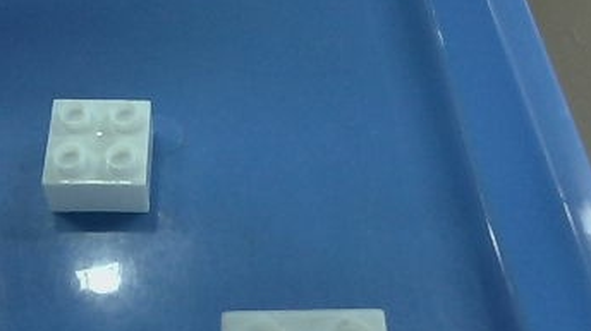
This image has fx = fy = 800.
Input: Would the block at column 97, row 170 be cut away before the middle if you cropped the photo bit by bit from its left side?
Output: yes
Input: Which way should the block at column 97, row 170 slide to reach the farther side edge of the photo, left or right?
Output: right
